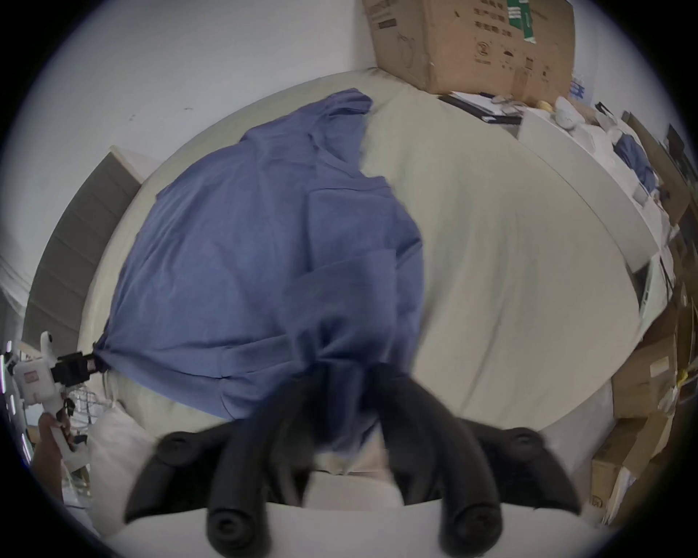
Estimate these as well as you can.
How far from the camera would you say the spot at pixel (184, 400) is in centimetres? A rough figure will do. 14cm
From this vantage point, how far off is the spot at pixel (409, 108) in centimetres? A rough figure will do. 29cm
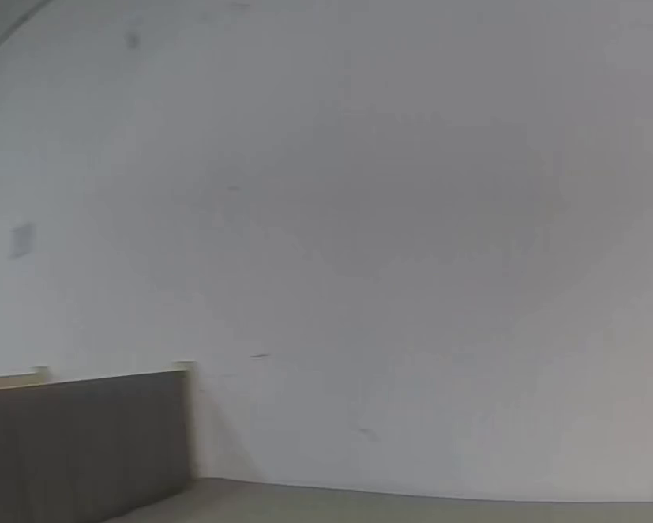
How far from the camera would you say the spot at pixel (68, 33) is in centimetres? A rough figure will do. 211cm
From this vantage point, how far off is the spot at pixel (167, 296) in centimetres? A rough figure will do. 150cm
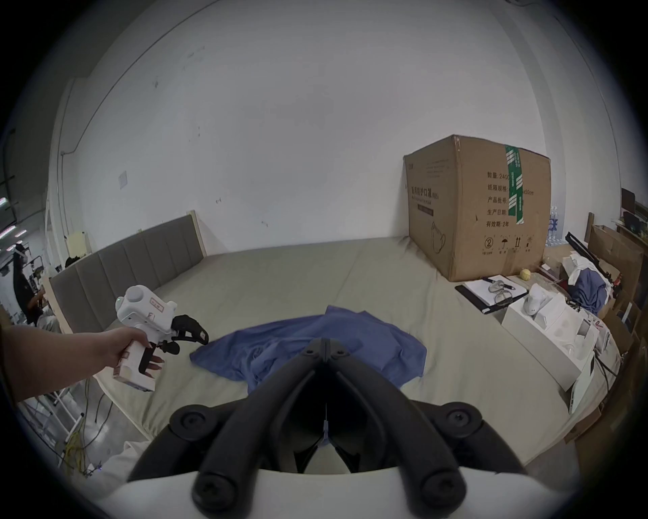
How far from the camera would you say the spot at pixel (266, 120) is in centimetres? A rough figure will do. 97cm
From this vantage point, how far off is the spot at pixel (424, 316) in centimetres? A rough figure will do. 45cm
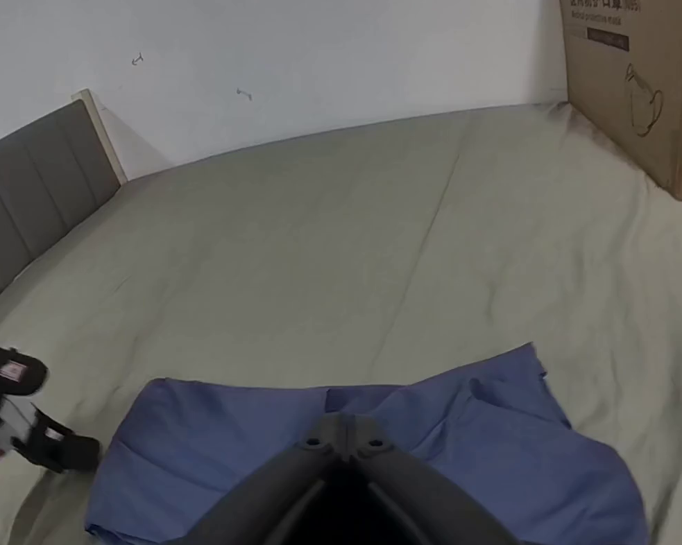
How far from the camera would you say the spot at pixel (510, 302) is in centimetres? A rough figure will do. 39cm
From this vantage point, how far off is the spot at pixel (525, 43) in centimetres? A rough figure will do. 86cm
